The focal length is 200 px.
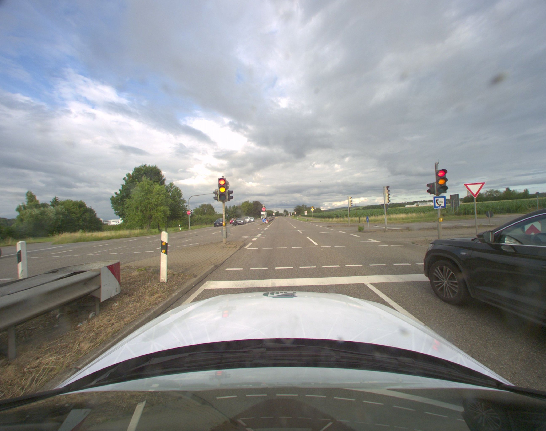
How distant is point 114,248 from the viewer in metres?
13.4

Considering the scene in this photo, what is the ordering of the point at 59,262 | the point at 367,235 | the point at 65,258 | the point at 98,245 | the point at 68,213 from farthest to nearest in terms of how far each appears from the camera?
the point at 68,213
the point at 98,245
the point at 367,235
the point at 65,258
the point at 59,262

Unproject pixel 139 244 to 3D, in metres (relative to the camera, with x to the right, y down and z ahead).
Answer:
(-10.17, 2.18, 15.10)

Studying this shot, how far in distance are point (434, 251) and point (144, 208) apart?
115 feet

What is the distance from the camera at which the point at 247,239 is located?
45.0ft

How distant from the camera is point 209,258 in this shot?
7.39 meters

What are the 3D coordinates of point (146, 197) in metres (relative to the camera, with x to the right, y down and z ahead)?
(-20.20, -2.57, 31.64)

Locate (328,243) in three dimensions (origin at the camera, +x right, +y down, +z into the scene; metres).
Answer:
(2.73, 1.52, 10.84)

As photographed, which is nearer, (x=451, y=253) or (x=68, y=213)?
(x=451, y=253)

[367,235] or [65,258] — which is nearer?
[65,258]

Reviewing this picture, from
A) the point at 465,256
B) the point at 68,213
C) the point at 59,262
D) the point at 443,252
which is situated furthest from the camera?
the point at 68,213

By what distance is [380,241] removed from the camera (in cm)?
1124

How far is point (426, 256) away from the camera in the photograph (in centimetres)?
387

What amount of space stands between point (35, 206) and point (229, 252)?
97.3m

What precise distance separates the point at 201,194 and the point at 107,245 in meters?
20.4

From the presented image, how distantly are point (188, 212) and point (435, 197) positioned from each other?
33946mm

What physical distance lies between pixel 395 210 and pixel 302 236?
44.2 m

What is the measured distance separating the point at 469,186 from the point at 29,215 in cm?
10062

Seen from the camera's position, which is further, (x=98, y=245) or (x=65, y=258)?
(x=98, y=245)

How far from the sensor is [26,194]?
6698cm

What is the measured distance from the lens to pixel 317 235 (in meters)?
15.1

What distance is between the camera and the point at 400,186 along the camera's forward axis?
689 inches

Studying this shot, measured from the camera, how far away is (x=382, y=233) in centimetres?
1631
